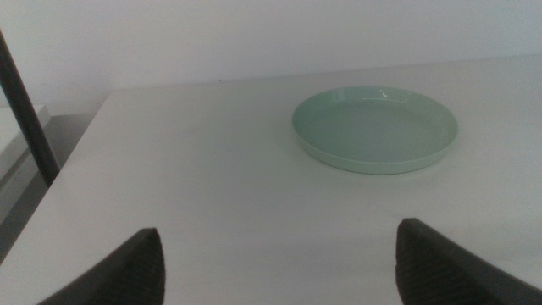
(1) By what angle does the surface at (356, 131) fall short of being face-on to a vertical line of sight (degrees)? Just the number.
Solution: 0
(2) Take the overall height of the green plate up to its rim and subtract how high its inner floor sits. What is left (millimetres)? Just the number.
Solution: 15
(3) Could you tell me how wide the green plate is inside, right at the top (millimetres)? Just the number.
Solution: 182
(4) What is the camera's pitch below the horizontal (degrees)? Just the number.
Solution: 32
